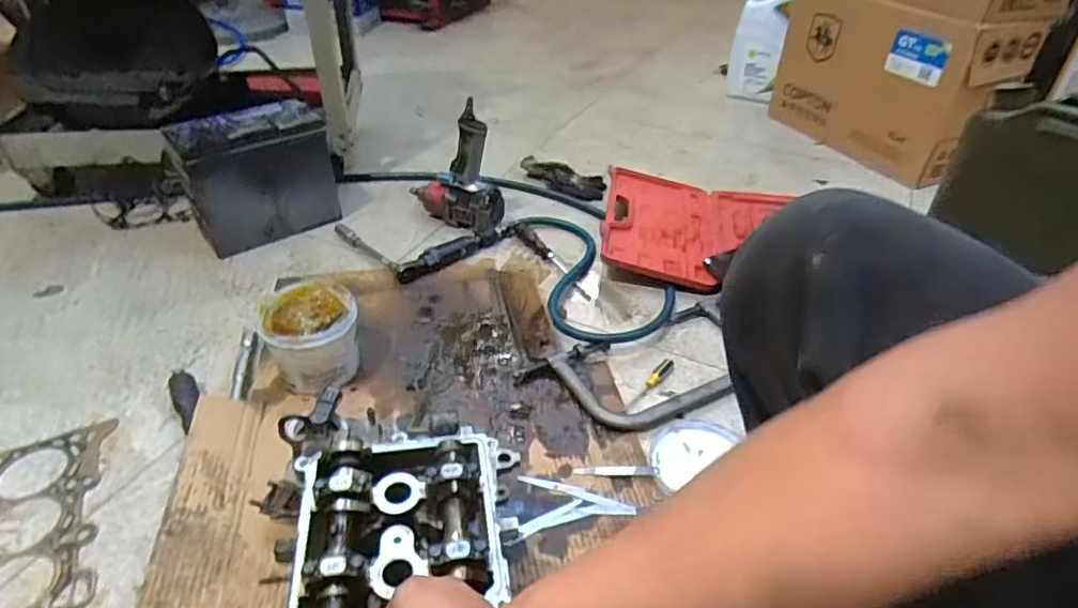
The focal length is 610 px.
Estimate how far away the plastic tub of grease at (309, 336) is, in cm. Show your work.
Edges: (309, 280), (309, 395)
Actual span across the line of sight: about 15.4 cm
Apparent span = 395 - 280 = 115 px
Depth = focal length * actual span / apparent span = 610 * 15.4 / 115 = 81.7 cm
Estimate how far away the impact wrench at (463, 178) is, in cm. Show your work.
Edges: (486, 125), (431, 215)
Actual span across the line of sight: about 19.3 cm
Apparent span = sqrt((486 - 431)^2 + (215 - 125)^2) = 105 px
Depth = focal length * actual span / apparent span = 610 * 19.3 / 105 = 112.1 cm
